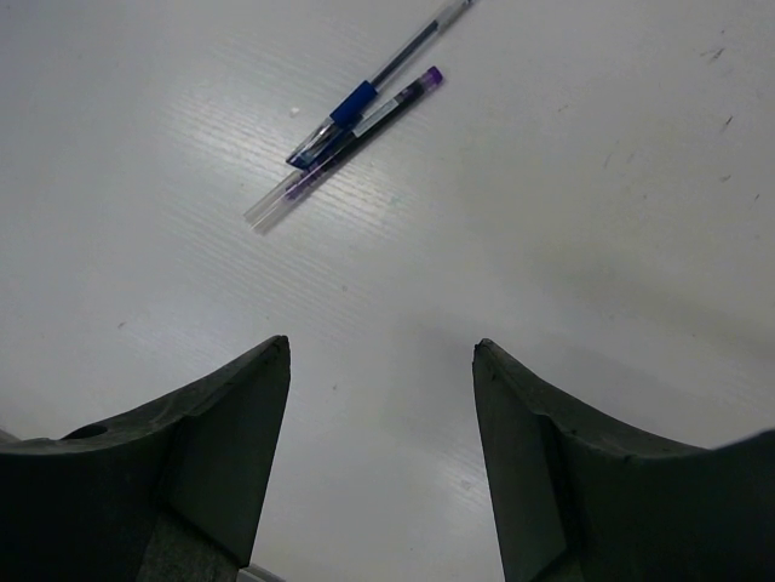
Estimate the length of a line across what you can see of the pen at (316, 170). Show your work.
Real size ≈ 14.0 cm
Opposite edges: (252, 225), (436, 69)
Size in pixels = √((436 − 252)² + (225 − 69)²) = 241 px
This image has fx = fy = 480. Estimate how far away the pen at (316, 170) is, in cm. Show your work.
Distance from the camera = focal length × real size ÷ size in pixels = 480 × 14.0 ÷ 241 = 27.9 cm
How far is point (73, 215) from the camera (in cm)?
30.3
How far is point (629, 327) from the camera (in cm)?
27.1
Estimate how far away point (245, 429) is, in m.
0.11
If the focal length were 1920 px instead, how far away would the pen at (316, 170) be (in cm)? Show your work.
Distance from the camera = focal length × real size ÷ size in pixels = 1920 × 14.0 ÷ 241 = 111.5 cm
